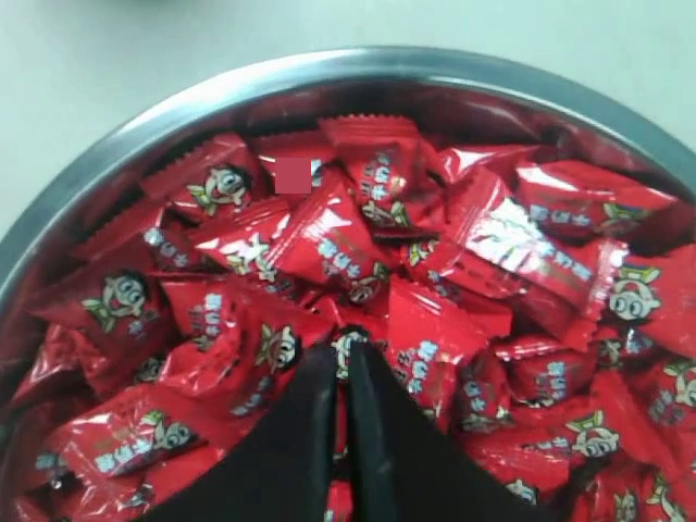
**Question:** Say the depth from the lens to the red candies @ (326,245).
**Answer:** 14.7cm

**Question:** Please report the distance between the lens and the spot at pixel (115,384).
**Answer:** 15.0cm

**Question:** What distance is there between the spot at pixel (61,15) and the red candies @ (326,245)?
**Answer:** 11.0cm

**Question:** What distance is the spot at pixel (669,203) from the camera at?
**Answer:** 12.6cm

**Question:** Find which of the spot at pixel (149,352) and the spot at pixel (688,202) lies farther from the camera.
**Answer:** the spot at pixel (149,352)

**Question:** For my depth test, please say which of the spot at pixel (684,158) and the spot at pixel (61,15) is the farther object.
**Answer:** the spot at pixel (61,15)

